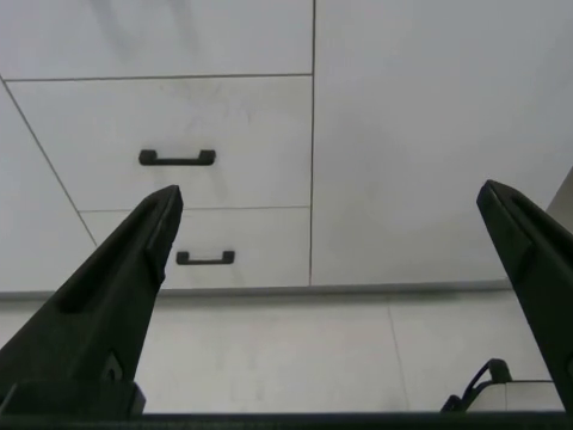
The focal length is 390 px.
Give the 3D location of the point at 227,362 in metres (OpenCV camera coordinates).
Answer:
(-0.115, 0.289, 0.770)

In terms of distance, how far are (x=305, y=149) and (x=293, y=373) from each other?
0.446m

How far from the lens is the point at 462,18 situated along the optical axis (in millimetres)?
427

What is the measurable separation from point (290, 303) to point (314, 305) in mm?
52

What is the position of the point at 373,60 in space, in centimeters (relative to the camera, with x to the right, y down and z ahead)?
(10.2, -18.3, 46.1)

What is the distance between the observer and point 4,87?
49.4 cm

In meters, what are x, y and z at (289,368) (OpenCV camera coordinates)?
(0.006, 0.298, 0.759)

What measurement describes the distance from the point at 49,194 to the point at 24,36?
24.0cm

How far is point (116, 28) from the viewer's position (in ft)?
1.448

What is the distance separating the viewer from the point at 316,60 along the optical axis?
1.514ft

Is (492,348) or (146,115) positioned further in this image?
(492,348)

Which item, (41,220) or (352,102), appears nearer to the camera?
(352,102)

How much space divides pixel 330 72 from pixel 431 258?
415 millimetres

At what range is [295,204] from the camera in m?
0.620

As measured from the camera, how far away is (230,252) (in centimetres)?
69.4

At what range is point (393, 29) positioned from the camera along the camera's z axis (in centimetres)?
43.6

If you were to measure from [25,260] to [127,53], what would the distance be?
0.464m

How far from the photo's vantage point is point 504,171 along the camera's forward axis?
0.575 metres

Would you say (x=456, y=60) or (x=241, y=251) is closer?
(x=456, y=60)

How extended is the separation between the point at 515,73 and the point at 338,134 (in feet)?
0.752

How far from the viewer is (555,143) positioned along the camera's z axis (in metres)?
0.542
